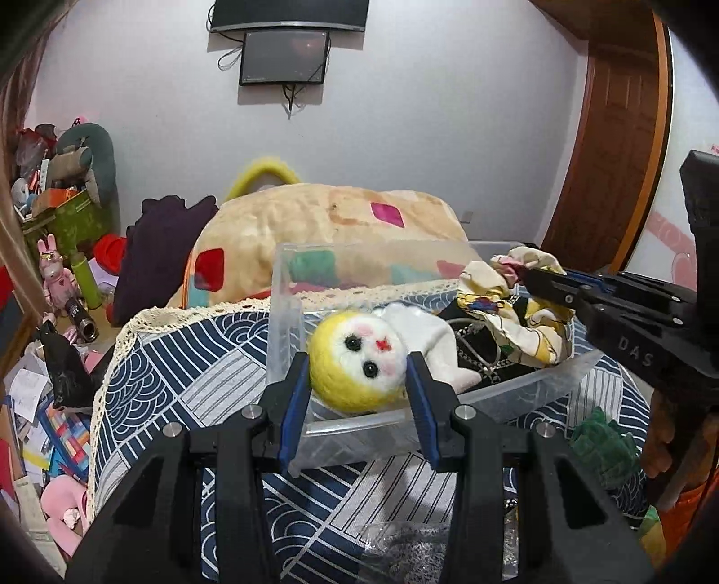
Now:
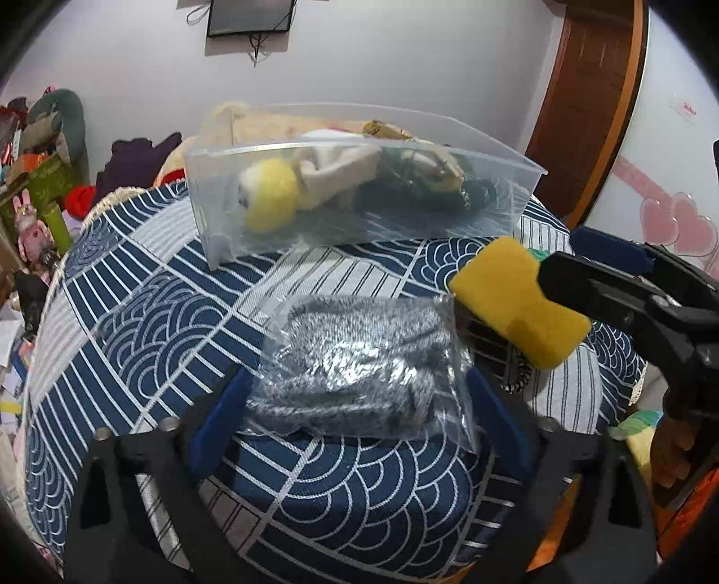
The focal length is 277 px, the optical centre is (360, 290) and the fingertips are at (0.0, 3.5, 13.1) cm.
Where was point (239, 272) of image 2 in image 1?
[324, 484]
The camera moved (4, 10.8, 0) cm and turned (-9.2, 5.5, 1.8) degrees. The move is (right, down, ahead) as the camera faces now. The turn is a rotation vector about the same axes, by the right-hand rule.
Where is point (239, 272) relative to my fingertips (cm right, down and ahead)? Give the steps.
In image 1: (324, 484)
Lens distortion: too large to triangulate
Depth ≈ 15.5 cm
Right of the camera ≈ -7.3 cm
Down from the camera ≈ -1.1 cm
From the fingertips = (right, down, depth) - fingertips = (-7.3, -1.1, 15.5) - (0.0, 3.5, 13.1) = (-7.3, -4.6, 2.4) cm
Would the fingertips close on that exact spot? no
